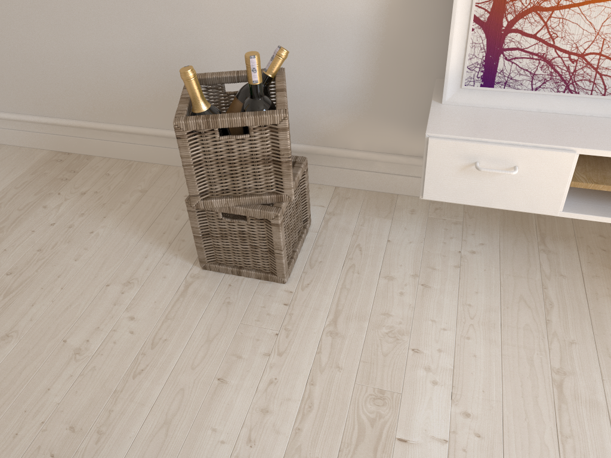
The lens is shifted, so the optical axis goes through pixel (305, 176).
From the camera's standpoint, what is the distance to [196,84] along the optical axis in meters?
1.26

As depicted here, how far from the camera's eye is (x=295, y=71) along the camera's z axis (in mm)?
1696

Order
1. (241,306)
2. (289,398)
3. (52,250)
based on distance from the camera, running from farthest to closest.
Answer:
1. (52,250)
2. (241,306)
3. (289,398)

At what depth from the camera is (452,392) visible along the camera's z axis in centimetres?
123

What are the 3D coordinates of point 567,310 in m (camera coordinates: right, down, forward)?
(0.70, 0.36, 1.40)

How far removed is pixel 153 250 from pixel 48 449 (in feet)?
2.08

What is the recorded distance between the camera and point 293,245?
1592 millimetres

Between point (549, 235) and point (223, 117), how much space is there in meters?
1.08

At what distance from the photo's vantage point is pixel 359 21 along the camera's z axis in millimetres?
1543

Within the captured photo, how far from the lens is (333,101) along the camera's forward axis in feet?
5.64

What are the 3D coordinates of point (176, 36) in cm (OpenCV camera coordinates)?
(-43, -46, 174)

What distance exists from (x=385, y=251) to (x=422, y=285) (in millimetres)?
168

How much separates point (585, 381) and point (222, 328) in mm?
899

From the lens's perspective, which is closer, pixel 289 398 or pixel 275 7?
pixel 289 398

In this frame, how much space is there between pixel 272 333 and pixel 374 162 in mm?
699

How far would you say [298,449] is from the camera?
3.73ft

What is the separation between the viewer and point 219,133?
51.8 inches

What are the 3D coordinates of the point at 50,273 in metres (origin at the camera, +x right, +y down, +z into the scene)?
(-0.78, 0.30, 1.62)

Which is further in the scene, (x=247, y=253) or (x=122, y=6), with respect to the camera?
(x=122, y=6)

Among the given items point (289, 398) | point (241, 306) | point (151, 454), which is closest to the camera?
point (151, 454)

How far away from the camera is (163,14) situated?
171 centimetres

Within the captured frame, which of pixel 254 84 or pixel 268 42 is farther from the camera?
pixel 268 42

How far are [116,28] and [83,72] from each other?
0.26 m
